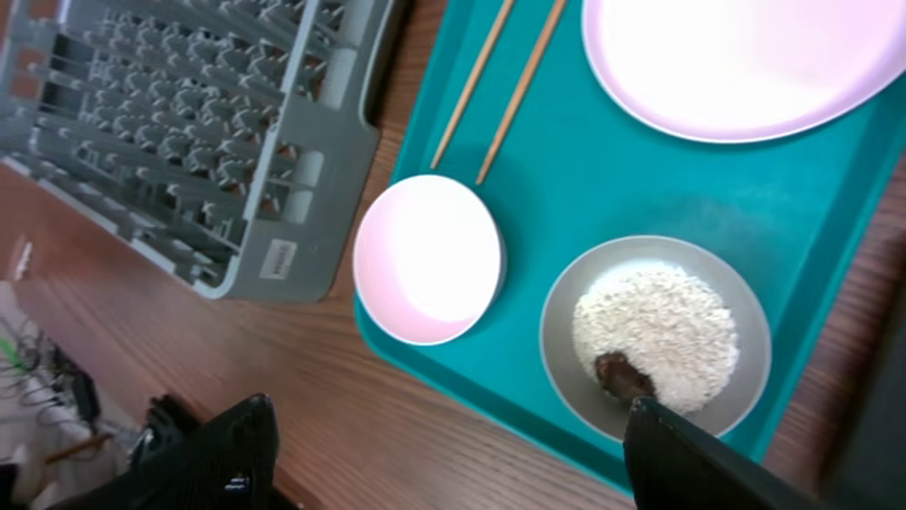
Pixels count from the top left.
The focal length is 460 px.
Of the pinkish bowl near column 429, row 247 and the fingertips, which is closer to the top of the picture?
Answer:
The pinkish bowl near column 429, row 247.
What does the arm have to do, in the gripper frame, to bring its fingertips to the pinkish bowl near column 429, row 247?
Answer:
17 millimeters left, then 75 millimeters down, then 261 millimeters forward.
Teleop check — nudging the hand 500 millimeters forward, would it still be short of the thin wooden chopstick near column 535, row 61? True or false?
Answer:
False.
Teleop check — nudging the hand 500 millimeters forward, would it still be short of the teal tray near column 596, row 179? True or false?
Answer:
False.
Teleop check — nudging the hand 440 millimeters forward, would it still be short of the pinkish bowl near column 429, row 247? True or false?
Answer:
False.
